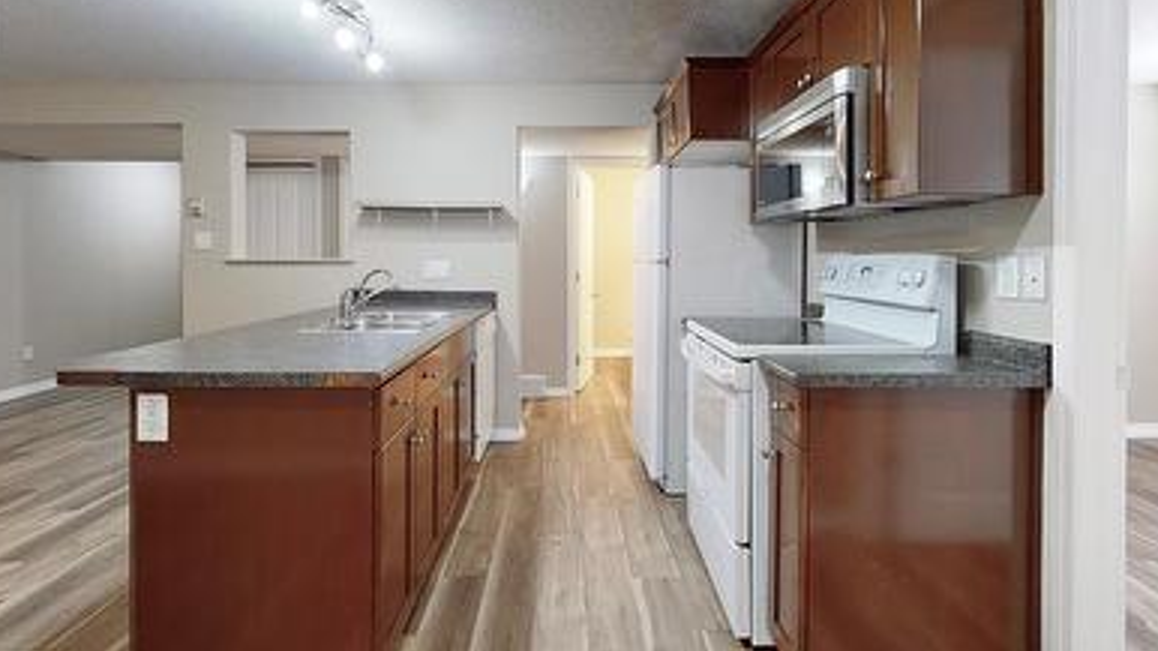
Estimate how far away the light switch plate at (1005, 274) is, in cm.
188.1
